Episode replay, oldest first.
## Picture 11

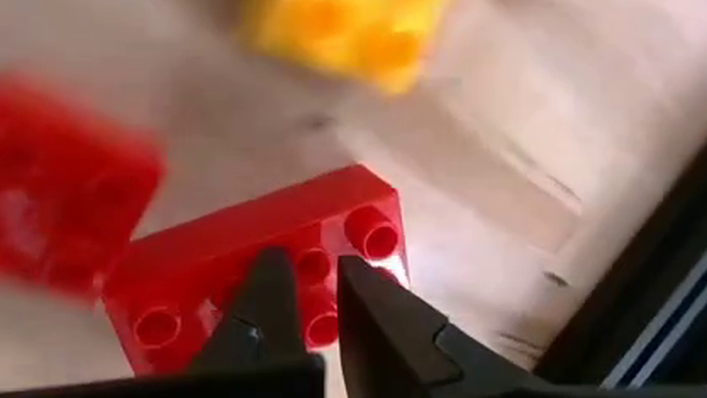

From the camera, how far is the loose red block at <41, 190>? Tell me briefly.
Roughly 8.6 centimetres.
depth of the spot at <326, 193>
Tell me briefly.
About 12.4 centimetres.
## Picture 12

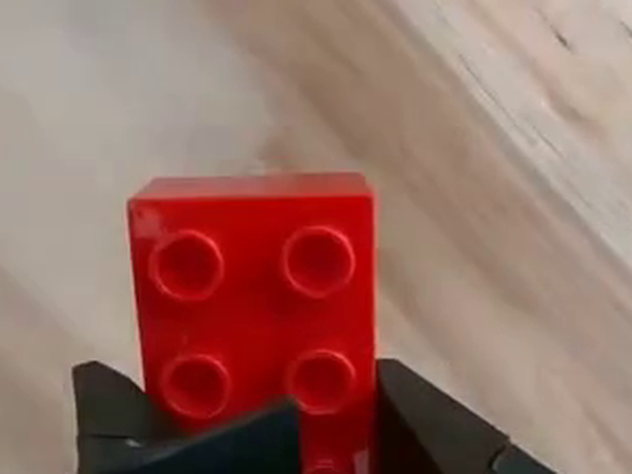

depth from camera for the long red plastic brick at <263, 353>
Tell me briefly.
Its depth is about 9.4 centimetres.
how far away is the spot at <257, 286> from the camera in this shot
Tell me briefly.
Its depth is about 9.2 centimetres.
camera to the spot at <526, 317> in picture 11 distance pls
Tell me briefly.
Maybe 18.6 centimetres.
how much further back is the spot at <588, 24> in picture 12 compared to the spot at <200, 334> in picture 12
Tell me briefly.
By about 7.3 centimetres.
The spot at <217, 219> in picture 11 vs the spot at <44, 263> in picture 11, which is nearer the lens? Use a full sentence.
It looks like the spot at <44, 263> in picture 11 is nearer.
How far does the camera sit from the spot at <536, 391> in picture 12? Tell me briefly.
The depth is 17.5 centimetres.
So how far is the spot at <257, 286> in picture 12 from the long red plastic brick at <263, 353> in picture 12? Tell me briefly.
About 1.0 centimetres, straight-line.
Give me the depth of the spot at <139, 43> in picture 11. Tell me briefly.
It's 10.4 centimetres away.
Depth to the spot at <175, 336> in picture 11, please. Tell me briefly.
Around 10.6 centimetres.
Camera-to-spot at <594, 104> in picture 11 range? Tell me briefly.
The depth is 16.5 centimetres.
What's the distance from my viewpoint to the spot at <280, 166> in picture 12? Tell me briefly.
About 16.8 centimetres from the camera.
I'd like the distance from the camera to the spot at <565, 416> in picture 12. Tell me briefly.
Roughly 17.6 centimetres.
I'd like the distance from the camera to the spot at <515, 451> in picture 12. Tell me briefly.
7.4 centimetres from the camera.
